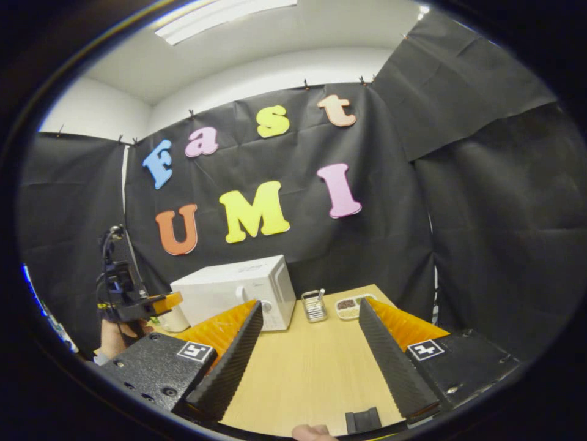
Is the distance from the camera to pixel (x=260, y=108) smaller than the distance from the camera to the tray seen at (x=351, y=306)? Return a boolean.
False

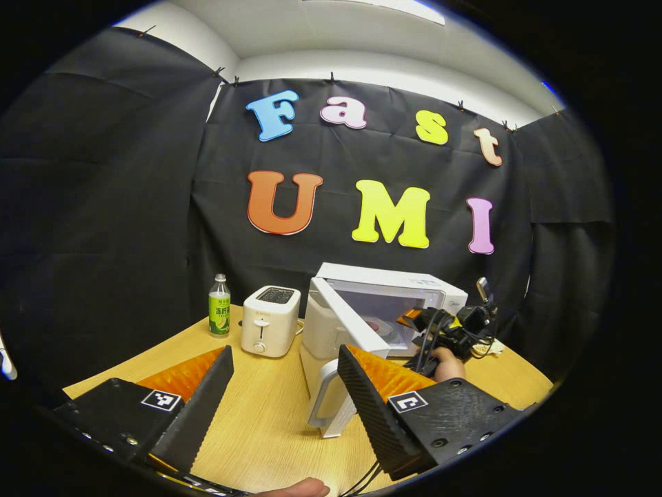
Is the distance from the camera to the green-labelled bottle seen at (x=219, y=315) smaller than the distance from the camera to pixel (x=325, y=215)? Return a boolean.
True

